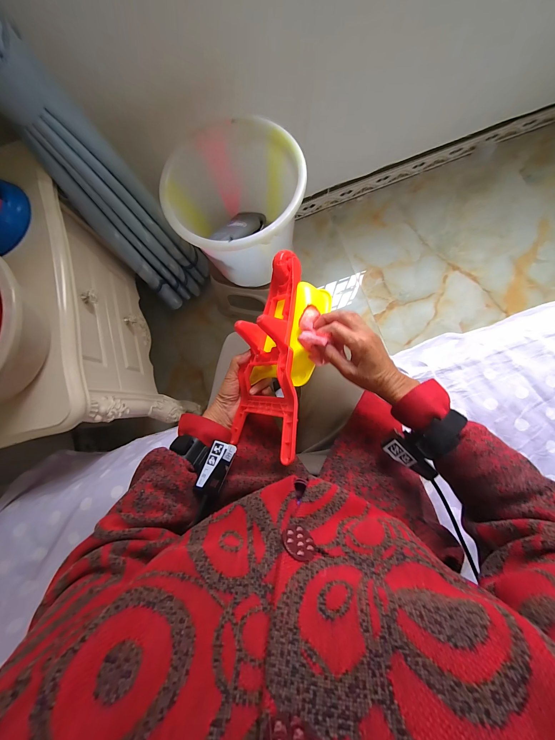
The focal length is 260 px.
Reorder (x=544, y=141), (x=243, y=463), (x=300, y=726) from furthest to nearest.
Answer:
(x=544, y=141)
(x=243, y=463)
(x=300, y=726)

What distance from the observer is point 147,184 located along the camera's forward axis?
0.715 m

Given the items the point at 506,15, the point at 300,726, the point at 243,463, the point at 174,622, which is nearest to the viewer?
the point at 300,726

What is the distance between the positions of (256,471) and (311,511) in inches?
5.91

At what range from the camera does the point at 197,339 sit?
3.574 feet

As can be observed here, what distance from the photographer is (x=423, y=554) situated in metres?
0.213

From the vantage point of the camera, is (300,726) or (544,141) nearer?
(300,726)

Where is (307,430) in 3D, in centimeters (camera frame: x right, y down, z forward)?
(5.0, 10.0, 43.2)

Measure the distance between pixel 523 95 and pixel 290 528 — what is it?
160.2 centimetres

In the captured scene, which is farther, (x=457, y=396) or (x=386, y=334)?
(x=386, y=334)

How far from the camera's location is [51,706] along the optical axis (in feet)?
0.425

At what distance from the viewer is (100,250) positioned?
69.7 centimetres

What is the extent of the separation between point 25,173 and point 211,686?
2.482 ft

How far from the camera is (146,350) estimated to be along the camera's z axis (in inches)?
31.88

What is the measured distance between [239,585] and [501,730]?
0.146 metres

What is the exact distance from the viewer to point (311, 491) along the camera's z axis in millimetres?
254

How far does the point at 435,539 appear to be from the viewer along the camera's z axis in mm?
326

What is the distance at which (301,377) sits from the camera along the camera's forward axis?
1.179 feet

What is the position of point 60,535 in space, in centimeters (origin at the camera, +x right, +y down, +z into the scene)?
(-37.9, 28.9, 45.9)

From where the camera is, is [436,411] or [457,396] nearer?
[436,411]

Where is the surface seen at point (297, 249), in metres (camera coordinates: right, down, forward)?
(0.082, -0.489, 1.068)

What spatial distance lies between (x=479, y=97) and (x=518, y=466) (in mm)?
1334

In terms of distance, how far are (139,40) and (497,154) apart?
126.6 cm
